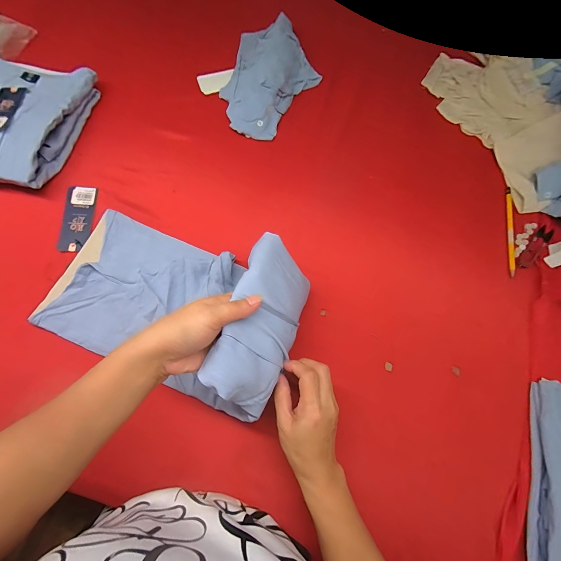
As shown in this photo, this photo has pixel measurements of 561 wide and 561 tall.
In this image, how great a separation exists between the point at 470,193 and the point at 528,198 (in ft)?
0.324

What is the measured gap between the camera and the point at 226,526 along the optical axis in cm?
22.8

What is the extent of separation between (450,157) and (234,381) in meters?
0.576

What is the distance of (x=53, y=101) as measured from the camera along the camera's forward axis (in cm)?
49.7

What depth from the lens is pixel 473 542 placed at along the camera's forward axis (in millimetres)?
354

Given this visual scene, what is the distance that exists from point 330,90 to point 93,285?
0.579 meters

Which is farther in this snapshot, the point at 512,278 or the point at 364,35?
the point at 364,35

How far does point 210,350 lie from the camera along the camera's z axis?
27.9cm

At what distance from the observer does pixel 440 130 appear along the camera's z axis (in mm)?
584

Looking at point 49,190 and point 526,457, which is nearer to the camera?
point 526,457

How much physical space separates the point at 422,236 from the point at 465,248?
7.0cm

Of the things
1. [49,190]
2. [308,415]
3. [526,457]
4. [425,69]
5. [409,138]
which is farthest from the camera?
[425,69]

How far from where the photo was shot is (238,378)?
272 mm

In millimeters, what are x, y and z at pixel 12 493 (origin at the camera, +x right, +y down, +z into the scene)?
(-211, 168, 205)

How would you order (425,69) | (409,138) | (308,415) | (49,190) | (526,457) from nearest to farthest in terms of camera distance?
(308,415)
(526,457)
(49,190)
(409,138)
(425,69)

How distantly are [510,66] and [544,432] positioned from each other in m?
0.676

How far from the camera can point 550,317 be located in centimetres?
45.5

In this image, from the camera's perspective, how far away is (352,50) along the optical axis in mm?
653

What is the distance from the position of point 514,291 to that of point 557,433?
20.6 centimetres

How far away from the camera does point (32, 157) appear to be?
17.46 inches

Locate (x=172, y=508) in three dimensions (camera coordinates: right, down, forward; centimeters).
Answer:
(-10.5, 22.1, 25.9)

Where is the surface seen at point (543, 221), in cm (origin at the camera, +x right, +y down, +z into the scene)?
(46.6, -10.3, 52.4)
